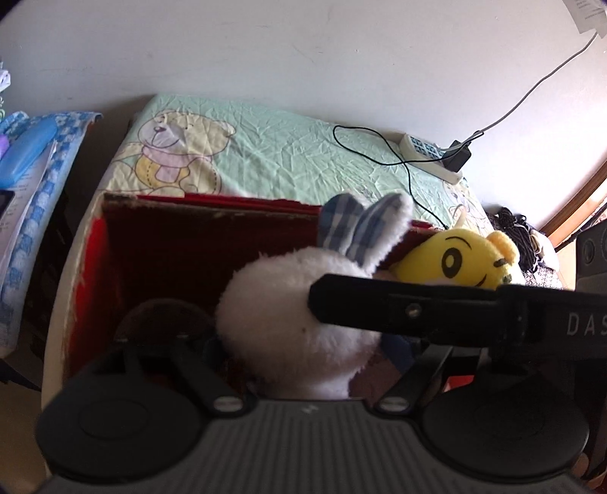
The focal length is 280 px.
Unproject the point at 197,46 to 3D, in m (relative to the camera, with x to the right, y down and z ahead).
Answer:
(-0.203, -0.363, 0.370)

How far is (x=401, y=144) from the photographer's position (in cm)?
60.7

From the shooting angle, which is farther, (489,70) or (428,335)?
(489,70)

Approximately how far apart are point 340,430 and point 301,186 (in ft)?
1.206

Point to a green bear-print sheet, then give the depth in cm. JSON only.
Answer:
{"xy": [265, 151], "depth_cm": 41.2}

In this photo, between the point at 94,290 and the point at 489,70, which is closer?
the point at 94,290

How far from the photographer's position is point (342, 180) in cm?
44.2

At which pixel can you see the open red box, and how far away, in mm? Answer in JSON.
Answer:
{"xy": [182, 243], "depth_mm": 156}

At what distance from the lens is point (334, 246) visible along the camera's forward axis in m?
0.129

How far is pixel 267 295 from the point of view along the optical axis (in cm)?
10.7

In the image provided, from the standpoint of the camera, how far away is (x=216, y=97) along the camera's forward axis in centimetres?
46.4

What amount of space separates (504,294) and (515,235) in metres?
1.079

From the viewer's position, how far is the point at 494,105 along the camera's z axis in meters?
0.552

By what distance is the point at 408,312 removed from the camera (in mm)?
89

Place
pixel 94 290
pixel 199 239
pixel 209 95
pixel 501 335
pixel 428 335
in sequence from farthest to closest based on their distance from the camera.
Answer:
pixel 209 95 → pixel 199 239 → pixel 94 290 → pixel 428 335 → pixel 501 335

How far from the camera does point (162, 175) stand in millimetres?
308

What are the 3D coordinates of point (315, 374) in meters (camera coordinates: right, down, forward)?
(0.001, 0.047, 0.101)

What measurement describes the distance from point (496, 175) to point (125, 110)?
3.492 ft

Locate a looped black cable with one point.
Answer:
(383, 151)

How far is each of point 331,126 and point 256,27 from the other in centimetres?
25.9

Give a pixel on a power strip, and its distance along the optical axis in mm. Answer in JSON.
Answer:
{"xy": [428, 155], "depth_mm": 586}
